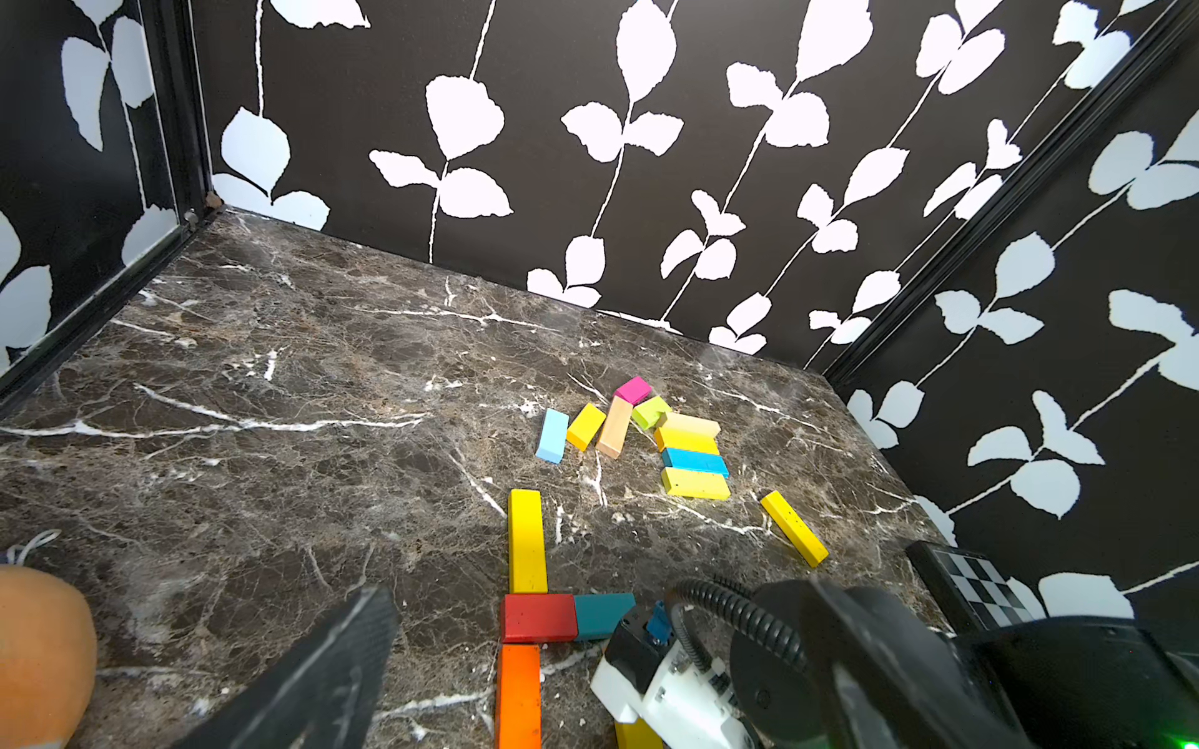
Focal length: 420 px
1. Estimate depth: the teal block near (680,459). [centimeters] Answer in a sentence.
The teal block near (680,459) appears at a camera distance of 54 centimeters.
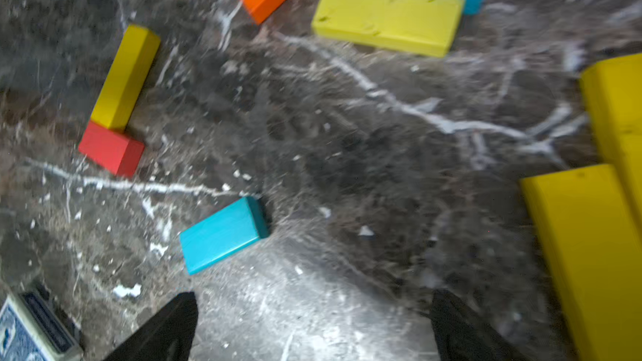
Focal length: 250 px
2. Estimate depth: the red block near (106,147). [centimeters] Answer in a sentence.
The red block near (106,147) appears at a camera distance of 22 centimeters.
